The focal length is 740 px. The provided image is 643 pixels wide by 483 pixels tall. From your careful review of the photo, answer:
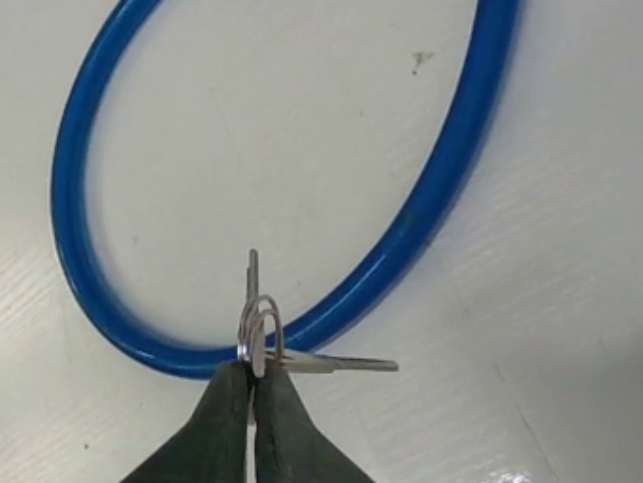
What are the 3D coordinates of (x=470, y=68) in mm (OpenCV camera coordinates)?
(44, -52, 231)

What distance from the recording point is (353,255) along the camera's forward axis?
0.823 feet

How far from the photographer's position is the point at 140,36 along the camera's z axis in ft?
1.039

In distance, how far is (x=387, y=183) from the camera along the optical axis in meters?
0.249

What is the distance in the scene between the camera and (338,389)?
246 mm

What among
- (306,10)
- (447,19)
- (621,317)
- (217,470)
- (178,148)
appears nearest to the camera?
(217,470)

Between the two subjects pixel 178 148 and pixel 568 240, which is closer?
pixel 568 240

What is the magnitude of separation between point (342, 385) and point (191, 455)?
155 mm

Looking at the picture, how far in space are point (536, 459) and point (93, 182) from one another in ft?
0.694

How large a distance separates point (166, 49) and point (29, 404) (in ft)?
0.546

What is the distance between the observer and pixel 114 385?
294 mm

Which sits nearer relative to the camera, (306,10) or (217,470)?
(217,470)

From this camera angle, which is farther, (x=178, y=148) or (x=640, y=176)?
(x=178, y=148)

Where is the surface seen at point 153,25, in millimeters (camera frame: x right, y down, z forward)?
(-71, -91, 314)

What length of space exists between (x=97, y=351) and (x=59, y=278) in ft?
0.135

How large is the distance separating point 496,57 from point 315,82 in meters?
0.067

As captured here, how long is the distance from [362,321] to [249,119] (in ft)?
0.296

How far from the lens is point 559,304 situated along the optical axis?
0.217 meters

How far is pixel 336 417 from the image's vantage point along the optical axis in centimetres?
24.5

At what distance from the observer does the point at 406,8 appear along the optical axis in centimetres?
25.6

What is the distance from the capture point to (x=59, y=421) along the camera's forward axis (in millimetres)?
306

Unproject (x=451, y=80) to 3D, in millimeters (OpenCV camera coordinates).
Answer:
(41, -51, 244)

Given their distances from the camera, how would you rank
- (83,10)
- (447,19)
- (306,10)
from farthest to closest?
(83,10), (306,10), (447,19)
